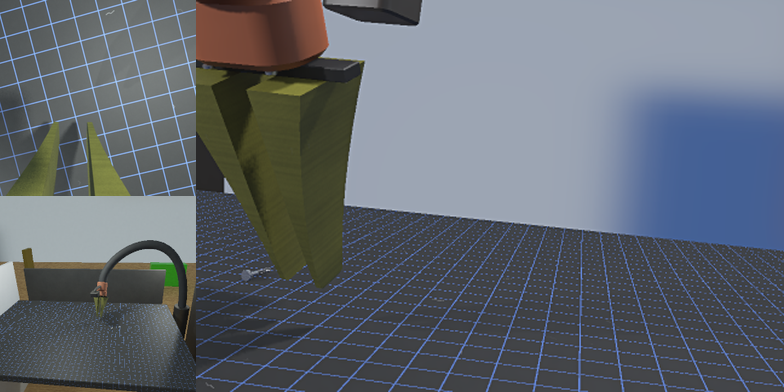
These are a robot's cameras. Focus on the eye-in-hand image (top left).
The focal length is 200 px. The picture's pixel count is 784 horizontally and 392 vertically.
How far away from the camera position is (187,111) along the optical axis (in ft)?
0.557

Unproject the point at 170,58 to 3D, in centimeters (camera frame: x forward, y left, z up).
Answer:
(16.6, -5.8, 3.2)

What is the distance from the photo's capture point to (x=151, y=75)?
0.166 m

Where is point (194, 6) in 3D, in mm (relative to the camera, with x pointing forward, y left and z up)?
(166, -76, 73)

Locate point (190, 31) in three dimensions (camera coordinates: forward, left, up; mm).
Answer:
(167, -73, 54)

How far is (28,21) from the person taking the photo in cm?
15.6

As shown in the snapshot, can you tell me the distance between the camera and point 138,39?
0.537 feet

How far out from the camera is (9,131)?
0.521ft

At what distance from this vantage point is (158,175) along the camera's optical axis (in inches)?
6.71

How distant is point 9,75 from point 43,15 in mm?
58

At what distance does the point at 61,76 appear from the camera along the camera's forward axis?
0.160 metres

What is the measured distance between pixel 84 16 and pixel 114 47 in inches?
1.41

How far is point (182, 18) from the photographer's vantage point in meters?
0.166

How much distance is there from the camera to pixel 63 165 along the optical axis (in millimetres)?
164
